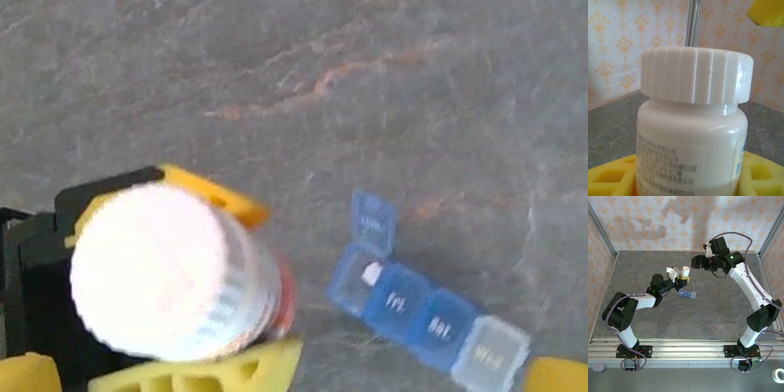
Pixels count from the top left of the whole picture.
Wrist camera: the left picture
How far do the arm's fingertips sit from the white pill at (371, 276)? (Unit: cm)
29 cm.
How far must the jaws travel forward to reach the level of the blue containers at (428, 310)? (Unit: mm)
204 mm.
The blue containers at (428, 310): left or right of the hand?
Right.
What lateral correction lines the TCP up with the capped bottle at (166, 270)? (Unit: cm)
Left by 3 cm.
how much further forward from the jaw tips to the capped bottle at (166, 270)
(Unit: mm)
52 mm.
